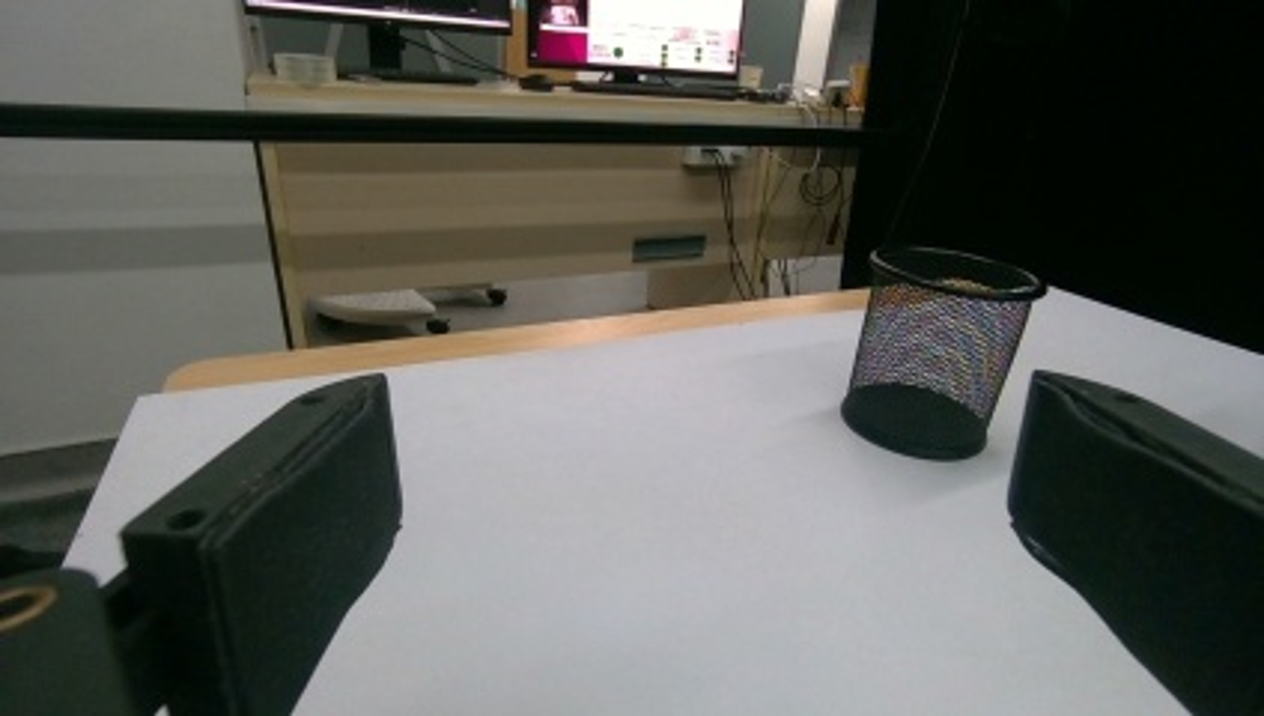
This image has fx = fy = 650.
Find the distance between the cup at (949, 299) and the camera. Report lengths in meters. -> around 0.320 meters
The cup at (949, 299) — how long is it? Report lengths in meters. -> around 0.125 meters
